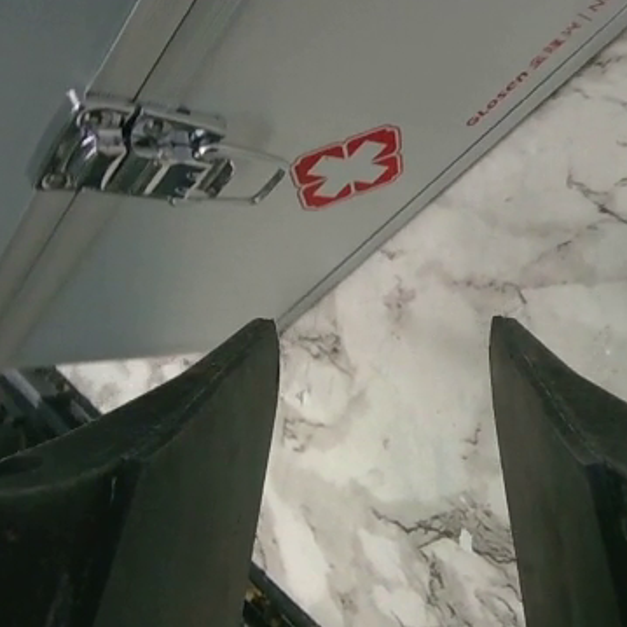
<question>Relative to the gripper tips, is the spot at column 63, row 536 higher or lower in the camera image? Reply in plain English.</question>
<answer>The spot at column 63, row 536 is lower in the camera image.</answer>
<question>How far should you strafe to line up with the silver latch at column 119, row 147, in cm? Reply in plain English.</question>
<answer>Relative to the jaws, the side-to-side position of the silver latch at column 119, row 147 is 5.4 cm left.</answer>
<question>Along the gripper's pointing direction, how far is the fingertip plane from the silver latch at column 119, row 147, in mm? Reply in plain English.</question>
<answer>Only counting the approach direction, the silver latch at column 119, row 147 is forward of the fingertip plane by 26 mm.</answer>
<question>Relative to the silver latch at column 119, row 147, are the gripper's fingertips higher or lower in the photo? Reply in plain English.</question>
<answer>The gripper's fingertips are lower in the photo.</answer>
